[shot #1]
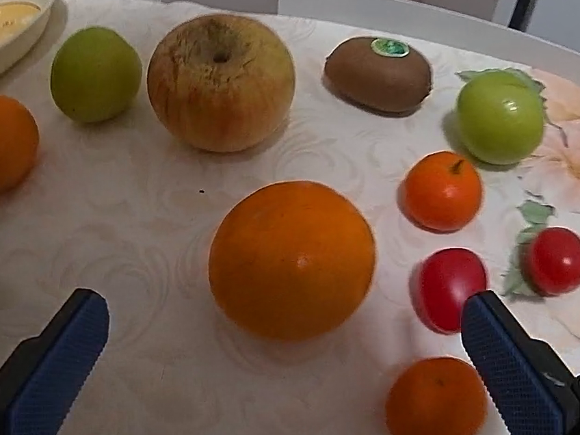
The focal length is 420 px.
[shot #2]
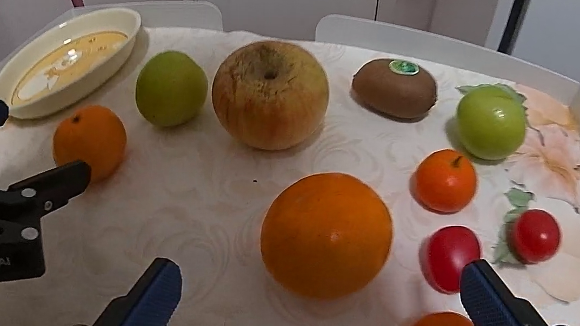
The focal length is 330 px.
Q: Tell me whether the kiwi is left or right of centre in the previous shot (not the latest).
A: Right
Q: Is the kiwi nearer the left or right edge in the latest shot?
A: Right
